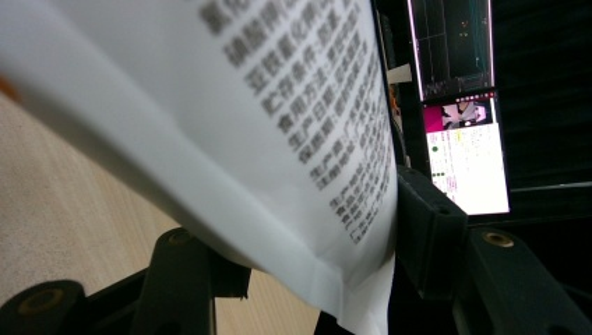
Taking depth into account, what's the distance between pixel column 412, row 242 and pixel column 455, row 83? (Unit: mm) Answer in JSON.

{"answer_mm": 3936}

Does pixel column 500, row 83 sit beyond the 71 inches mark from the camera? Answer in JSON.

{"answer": true}

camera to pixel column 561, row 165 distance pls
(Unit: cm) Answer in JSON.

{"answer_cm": 323.0}

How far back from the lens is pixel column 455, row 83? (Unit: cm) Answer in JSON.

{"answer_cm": 344.4}

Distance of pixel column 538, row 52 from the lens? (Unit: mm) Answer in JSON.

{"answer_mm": 3139}

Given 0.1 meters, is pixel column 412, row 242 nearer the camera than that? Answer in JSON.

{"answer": true}

